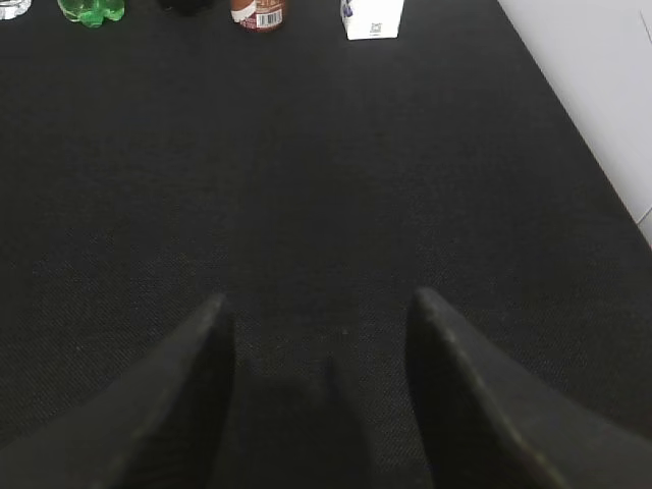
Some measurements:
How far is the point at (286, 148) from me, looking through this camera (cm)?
38.7 centimeters
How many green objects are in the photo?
One
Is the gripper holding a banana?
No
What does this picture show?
A gripper's two dark fingers reach over a mostly empty black surface, with the bottoms of a few items, including a green one, a brown one with a barcode and a white box, visible along the top edge.
